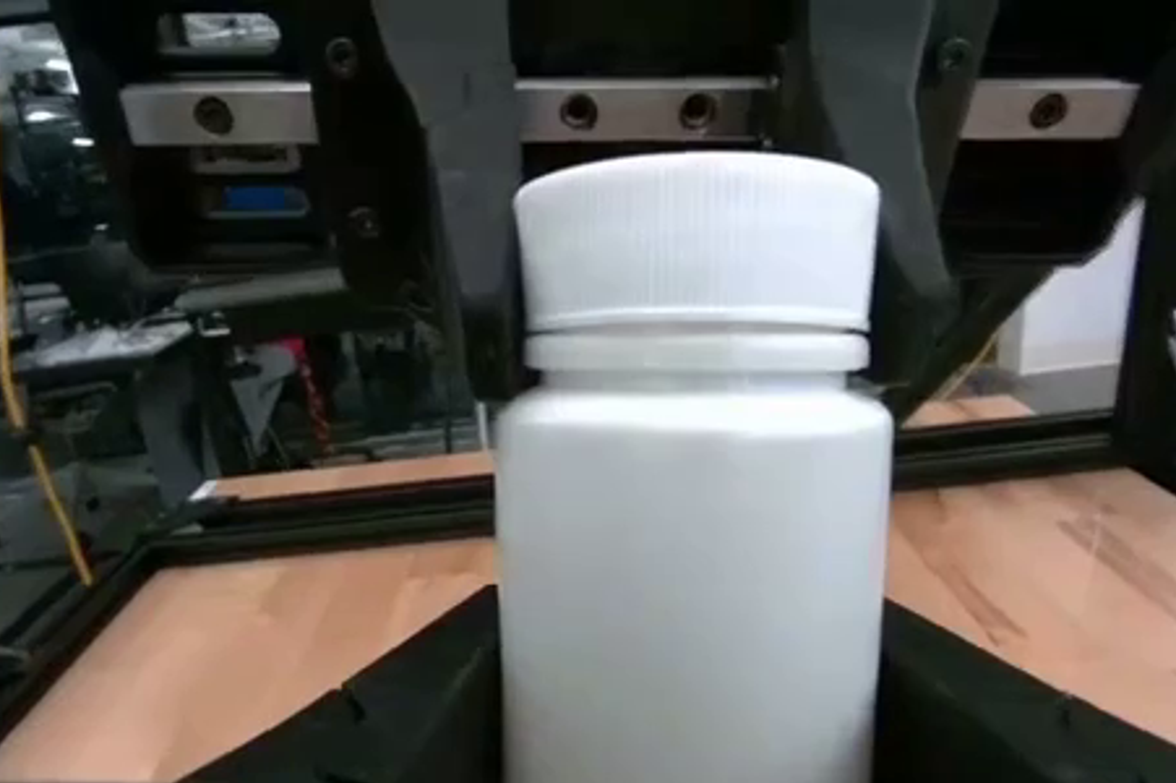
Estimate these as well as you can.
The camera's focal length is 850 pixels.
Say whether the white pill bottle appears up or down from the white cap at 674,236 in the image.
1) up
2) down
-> 2) down
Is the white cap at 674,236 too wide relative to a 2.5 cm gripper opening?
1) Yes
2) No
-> 2) No
